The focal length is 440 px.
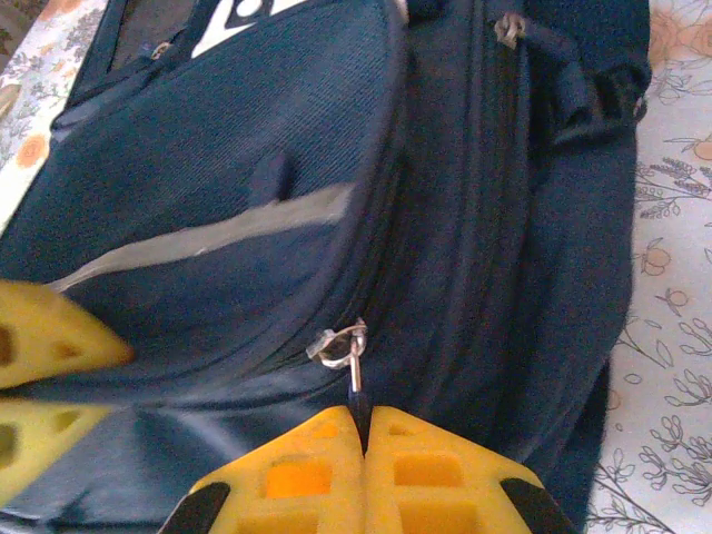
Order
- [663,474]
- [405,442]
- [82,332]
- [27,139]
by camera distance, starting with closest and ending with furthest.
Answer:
1. [405,442]
2. [82,332]
3. [663,474]
4. [27,139]

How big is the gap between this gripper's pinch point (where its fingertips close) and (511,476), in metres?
0.037

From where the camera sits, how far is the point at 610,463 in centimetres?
18.0

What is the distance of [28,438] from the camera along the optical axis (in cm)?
9.9

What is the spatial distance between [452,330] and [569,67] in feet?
0.440

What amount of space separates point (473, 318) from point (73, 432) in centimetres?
11.0

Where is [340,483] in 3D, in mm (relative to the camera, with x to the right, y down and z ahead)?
(-3, 32, 63)

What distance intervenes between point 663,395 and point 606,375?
22 mm

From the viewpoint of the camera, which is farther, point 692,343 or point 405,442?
point 692,343

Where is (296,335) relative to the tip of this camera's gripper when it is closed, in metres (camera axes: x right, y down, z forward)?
(-0.016, -0.020, 0.006)

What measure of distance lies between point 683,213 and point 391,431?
7.83 inches

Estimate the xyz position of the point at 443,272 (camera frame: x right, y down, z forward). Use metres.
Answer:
(0.024, 0.002, 0.123)

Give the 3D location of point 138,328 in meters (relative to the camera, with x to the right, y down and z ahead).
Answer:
(-0.067, 0.019, 0.131)

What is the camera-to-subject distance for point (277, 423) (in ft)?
0.357

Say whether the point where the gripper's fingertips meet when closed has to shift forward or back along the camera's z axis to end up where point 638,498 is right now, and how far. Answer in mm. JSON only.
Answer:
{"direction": "forward", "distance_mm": 80}

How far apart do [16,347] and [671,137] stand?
275 mm

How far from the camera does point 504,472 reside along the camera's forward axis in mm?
64

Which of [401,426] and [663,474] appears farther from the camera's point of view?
[663,474]

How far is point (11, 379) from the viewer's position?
0.319 ft

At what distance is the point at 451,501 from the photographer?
5.8 cm

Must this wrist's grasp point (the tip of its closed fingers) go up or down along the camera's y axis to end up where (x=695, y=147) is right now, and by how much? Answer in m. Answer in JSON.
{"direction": "up", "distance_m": 0.094}

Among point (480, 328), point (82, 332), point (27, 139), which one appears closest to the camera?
point (82, 332)

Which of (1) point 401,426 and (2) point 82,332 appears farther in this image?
(2) point 82,332

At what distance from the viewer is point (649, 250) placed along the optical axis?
202mm

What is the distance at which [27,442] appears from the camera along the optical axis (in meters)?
0.099

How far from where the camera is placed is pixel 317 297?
9.9 cm

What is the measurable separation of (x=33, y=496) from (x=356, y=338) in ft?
0.399
